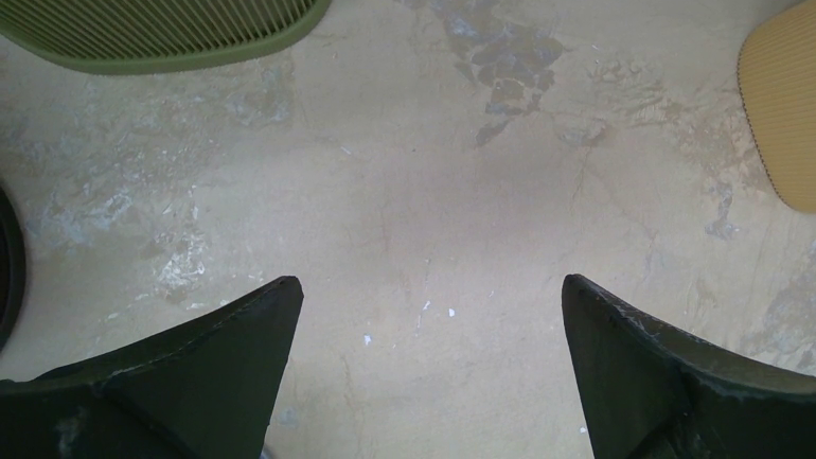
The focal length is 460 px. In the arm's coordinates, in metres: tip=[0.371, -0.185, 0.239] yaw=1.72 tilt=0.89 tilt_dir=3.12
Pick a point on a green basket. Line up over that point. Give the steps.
Green basket: at (110, 11)
Where the gripper would land: (387, 246)
Error right in the image ≈ -0.159 m
Error up in the image ≈ 0.136 m
Image right, in the arm's axes = (cos(yaw), sin(yaw)) = (cos(1.72), sin(1.72)) = (-0.149, 0.989)
Image up, in the arm's axes = (-sin(yaw), cos(yaw)) = (-0.989, -0.149)
Move = error right × image right + error up × image up = -0.159 × (-0.149, 0.989) + 0.136 × (-0.989, -0.149) = (-0.111, -0.178) m
Goal = tip + move = (0.371, -0.185) + (-0.111, -0.178) = (0.260, -0.363) m
Distance to move = √((-0.111)² + (-0.178)²) = 0.210 m
Lined up to begin with (within 0.02 m)? 0.210 ≥ 0.02, so no
